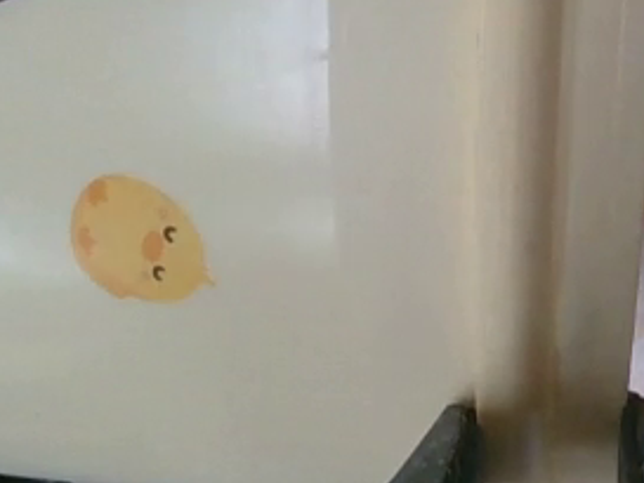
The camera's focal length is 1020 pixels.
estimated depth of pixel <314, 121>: 16.3 cm
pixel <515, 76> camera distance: 13.3 cm
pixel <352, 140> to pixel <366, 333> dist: 3.0 cm
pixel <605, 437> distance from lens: 13.1 cm
